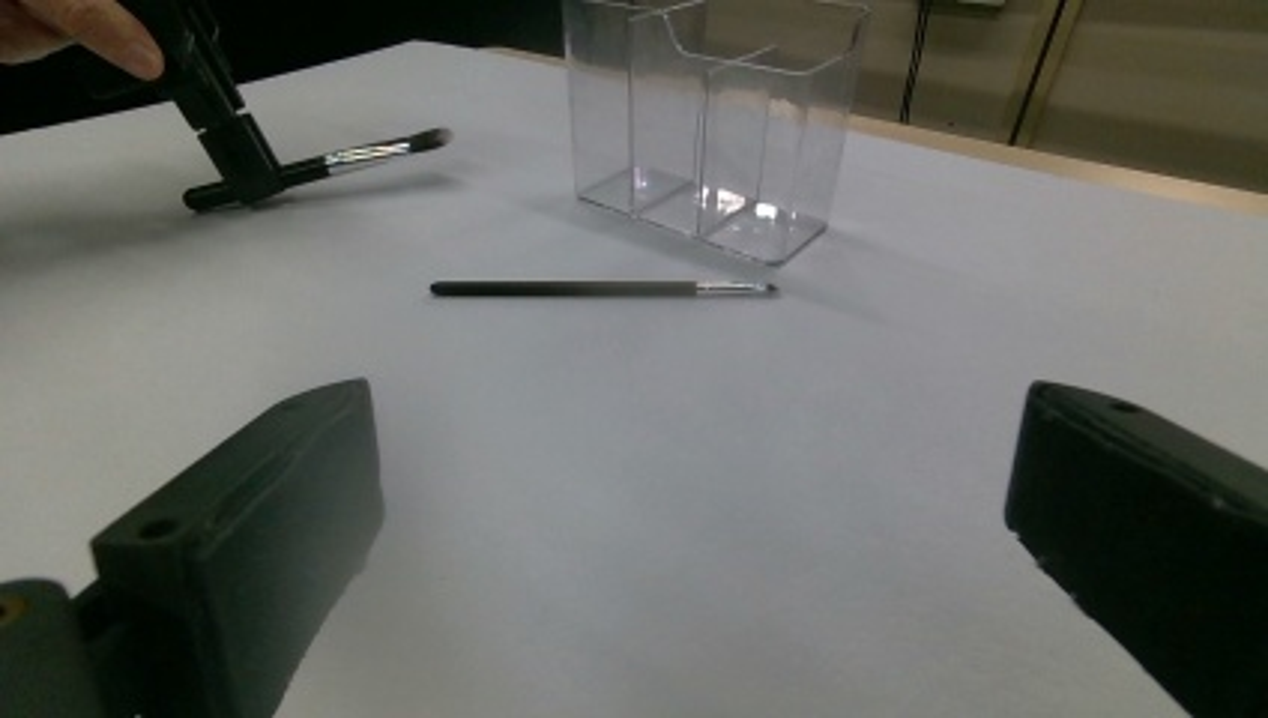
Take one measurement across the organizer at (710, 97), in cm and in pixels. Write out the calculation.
Physical size ≈ 13.2 cm
Opposite edges: (572, 133), (844, 133)
Apparent size = 844 − 572 = 272 px
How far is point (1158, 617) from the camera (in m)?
0.07
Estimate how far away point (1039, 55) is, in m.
1.24
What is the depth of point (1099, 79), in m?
1.20
